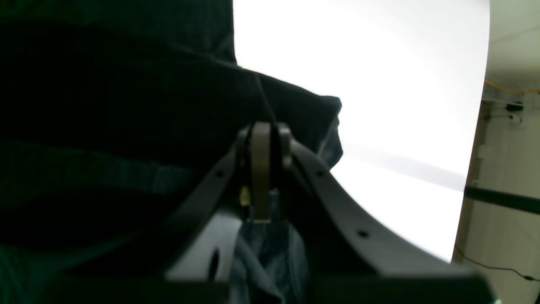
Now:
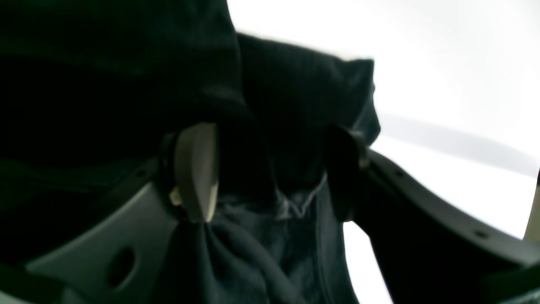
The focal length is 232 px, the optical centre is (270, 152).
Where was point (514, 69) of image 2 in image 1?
[441, 103]
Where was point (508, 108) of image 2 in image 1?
[438, 133]
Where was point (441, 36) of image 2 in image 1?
[385, 76]
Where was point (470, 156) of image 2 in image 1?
[411, 170]
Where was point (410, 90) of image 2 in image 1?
[362, 117]
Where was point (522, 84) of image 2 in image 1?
[449, 115]
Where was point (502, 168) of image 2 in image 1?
[436, 181]
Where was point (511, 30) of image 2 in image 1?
[439, 74]
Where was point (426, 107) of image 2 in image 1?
[375, 130]
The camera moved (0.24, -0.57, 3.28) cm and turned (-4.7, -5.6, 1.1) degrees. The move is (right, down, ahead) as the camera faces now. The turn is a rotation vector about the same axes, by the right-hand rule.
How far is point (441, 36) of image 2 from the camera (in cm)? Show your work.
Match in image 1: (385, 76)
Lens distortion: small
With the camera's turn undone = (385, 76) rotated by (4.7, 5.6, -1.1) degrees = (417, 47)
Disparity in x = 417 - 441 = -24 px
Pixels from centre = 417 - 270 = 147 px
Depth = (focal length × move right - pixels from centre × move ahead) / disparity = (232 × 0.24 - 147 × 3.28) / (-24) = (55.68 - 482.16) / (-24) = -426.48 / (-24) = 17.8 cm
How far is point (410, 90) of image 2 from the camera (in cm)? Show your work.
Match in image 1: (362, 117)
Lens distortion: small
With the camera's turn undone = (362, 117) rotated by (4.7, 5.6, -1.1) degrees = (390, 93)
Disparity in x = 390 - 410 = -20 px
Pixels from centre = 390 - 270 = 120 px
Depth = (focal length × move right - pixels from centre × move ahead) / disparity = (232 × 0.24 - 120 × 3.28) / (-20) = (55.68 - 393.6) / (-20) = -337.92 / (-20) = 16.9 cm
